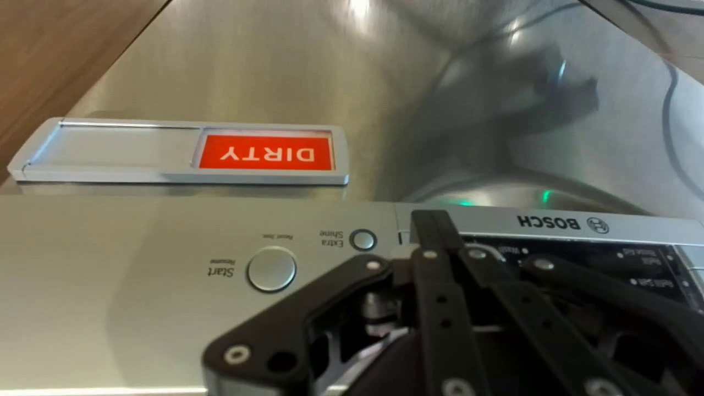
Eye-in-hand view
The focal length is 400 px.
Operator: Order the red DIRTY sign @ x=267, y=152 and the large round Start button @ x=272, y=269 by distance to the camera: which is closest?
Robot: The large round Start button.
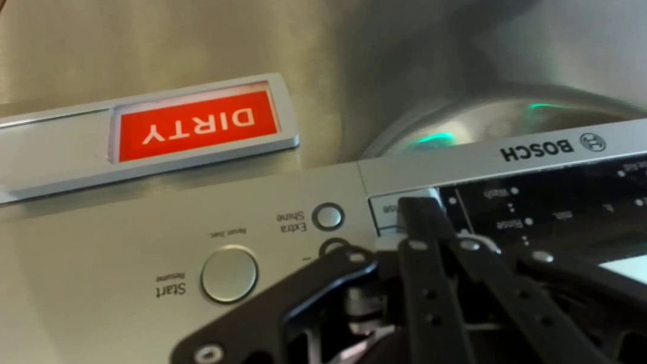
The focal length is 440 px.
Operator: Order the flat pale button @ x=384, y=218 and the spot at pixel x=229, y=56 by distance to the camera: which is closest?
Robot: The flat pale button @ x=384, y=218.
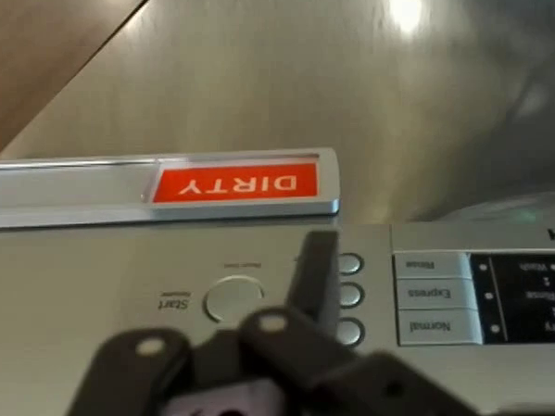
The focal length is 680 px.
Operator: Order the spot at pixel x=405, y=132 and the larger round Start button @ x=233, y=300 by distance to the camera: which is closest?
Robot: The larger round Start button @ x=233, y=300.
